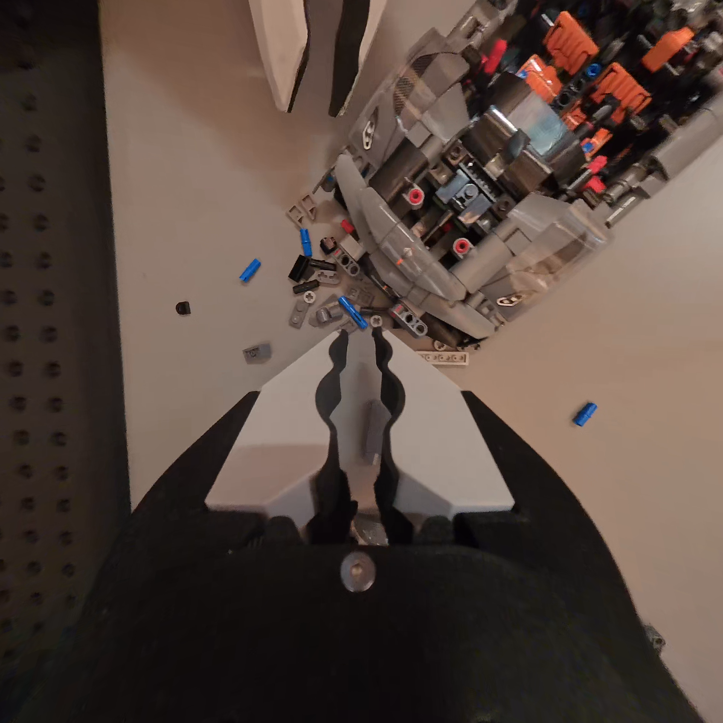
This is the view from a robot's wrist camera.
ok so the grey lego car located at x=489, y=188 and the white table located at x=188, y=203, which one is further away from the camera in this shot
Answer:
The white table.
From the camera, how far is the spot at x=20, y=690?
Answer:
Around 8.0 inches.
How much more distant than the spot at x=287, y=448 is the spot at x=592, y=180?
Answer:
Around 2.9 inches.
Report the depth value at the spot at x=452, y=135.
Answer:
Around 5.1 inches.
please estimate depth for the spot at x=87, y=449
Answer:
Around 7.4 inches.
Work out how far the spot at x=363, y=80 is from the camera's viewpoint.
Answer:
Around 7.0 inches.
